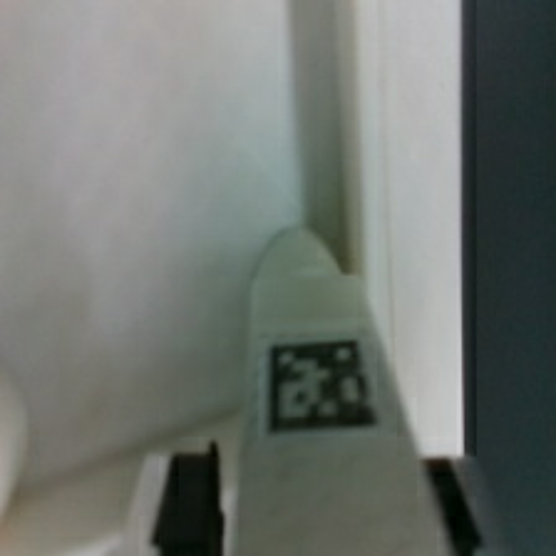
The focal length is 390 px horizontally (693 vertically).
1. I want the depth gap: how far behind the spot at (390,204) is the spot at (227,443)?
about 29 millimetres
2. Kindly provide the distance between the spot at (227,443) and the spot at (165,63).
about 75 millimetres
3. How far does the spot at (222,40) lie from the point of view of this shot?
about 123 millimetres
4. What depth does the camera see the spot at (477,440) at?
about 161 millimetres
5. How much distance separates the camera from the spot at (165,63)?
about 123 millimetres
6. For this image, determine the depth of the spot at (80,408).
about 141 millimetres
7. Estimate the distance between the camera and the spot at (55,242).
about 130 millimetres
